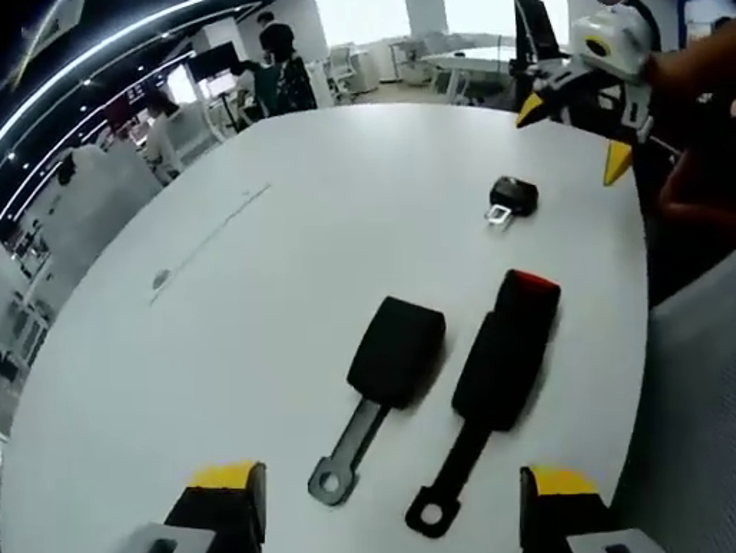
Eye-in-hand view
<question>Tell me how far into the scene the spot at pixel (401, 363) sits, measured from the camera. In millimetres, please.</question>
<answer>202 millimetres</answer>
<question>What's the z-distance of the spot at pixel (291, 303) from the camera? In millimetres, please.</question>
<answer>298 millimetres</answer>
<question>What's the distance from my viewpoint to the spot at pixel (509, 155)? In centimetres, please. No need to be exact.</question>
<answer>43 centimetres</answer>
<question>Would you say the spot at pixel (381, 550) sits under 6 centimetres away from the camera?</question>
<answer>no</answer>
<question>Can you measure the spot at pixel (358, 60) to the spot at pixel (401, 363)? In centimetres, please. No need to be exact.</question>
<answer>454 centimetres</answer>
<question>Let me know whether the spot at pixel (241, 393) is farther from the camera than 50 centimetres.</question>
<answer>no</answer>
